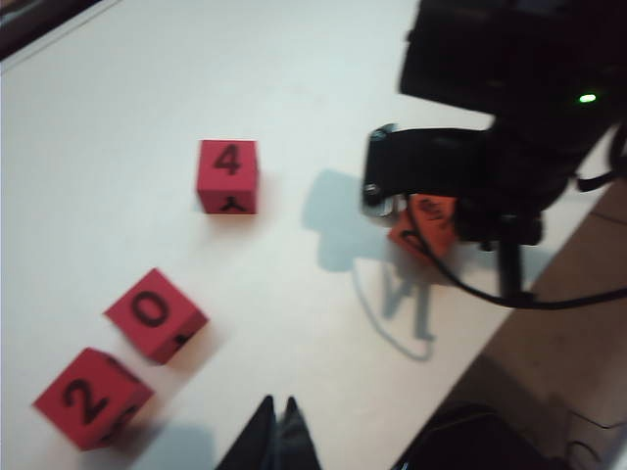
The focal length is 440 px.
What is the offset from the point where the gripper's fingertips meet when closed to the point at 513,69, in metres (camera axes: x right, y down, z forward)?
(0.097, -0.115, 0.110)

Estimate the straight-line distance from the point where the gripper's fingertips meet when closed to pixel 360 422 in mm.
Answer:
300

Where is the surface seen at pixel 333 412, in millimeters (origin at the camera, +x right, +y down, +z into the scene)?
(10, 146, 370)

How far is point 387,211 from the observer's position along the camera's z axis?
0.295m

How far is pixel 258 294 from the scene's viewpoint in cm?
40.2

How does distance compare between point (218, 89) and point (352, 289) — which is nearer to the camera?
point (352, 289)

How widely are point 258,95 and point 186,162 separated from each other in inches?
4.26

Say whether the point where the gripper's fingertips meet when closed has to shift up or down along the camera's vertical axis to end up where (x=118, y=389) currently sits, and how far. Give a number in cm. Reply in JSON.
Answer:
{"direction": "down", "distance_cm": 7.1}

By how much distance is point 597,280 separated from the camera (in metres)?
1.268

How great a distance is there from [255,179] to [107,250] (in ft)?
0.497

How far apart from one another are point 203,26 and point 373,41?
196 mm

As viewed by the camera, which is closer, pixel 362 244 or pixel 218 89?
pixel 362 244

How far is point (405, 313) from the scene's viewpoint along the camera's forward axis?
0.404 m

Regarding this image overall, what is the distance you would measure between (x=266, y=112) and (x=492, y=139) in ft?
0.900

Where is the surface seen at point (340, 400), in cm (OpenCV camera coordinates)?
(1.6, 13.8, 37.4)

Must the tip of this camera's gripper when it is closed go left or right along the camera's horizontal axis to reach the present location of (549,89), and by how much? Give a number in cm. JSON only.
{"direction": "right", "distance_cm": 11.4}

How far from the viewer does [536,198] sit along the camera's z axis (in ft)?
0.893

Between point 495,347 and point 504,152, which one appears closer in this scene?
point 504,152

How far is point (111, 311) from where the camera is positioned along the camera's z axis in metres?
0.339

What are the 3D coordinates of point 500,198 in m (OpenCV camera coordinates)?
(0.113, -0.024, 0.282)

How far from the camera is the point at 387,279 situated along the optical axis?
0.415 metres

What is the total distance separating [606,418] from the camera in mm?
1115

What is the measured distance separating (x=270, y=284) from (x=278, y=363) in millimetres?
70

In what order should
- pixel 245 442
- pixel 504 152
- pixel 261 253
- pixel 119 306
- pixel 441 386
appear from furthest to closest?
1. pixel 261 253
2. pixel 441 386
3. pixel 119 306
4. pixel 504 152
5. pixel 245 442

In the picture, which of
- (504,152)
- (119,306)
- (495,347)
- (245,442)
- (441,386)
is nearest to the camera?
(245,442)

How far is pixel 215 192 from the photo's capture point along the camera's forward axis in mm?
386

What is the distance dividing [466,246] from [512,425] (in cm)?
86.1
